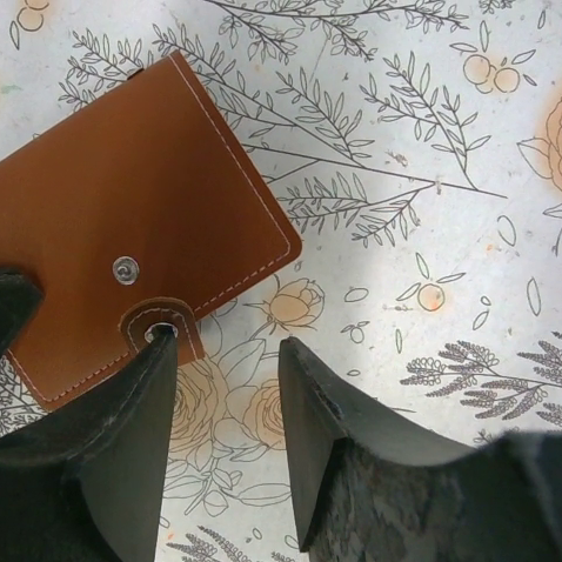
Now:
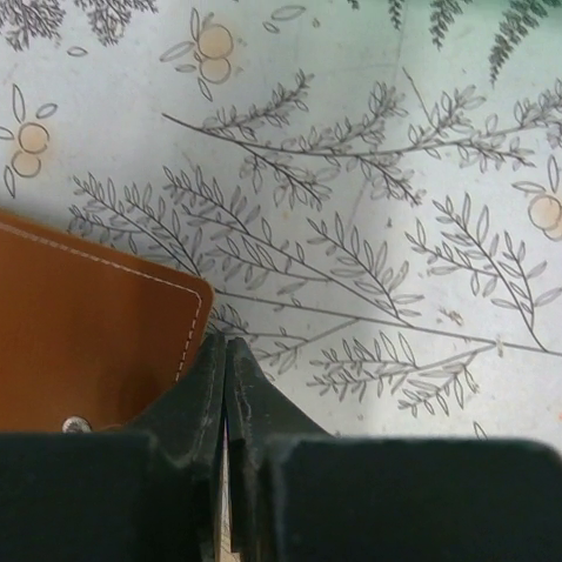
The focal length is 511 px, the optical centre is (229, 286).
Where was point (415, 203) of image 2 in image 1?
[368, 60]
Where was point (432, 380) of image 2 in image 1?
[380, 215]
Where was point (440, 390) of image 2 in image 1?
[387, 224]
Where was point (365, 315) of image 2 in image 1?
[324, 157]
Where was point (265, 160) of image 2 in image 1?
[240, 19]
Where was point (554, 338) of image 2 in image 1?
[484, 178]
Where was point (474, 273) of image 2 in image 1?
[417, 121]
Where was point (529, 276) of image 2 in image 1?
[463, 125]
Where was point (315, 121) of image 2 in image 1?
out of view
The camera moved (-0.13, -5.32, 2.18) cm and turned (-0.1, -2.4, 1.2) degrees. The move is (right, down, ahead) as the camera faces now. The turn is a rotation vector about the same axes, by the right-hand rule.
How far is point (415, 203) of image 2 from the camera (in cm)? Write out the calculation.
Match in image 1: (368, 60)
Lens distortion: small
With the camera's turn undone = (368, 60) rotated by (0.1, 2.4, -1.2) degrees = (387, 53)
Disparity in y = 53 − 203 = -150 px
Pixels from centre = 53 − 286 = -233 px
Depth = (focal length × move down − pixels from centre × move ahead) / disparity = (511 × (-5.32) − (-233) × 2.18) / (-150) = (-2718.52 − (-507.94)) / (-150) = -2210.58 / (-150) = 14.7 cm
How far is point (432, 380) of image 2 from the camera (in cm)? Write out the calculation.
Match in image 1: (380, 215)
Lens distortion: small
With the camera's turn undone = (380, 215) rotated by (0.1, 2.4, -1.2) degrees = (402, 210)
Disparity in y = 210 − 380 = -170 px
Pixels from centre = 210 − 286 = -76 px
Depth = (focal length × move down − pixels from centre × move ahead) / disparity = (511 × (-5.32) − (-76) × 2.18) / (-170) = (-2718.52 − (-165.68)) / (-170) = -2552.84 / (-170) = 15.0 cm
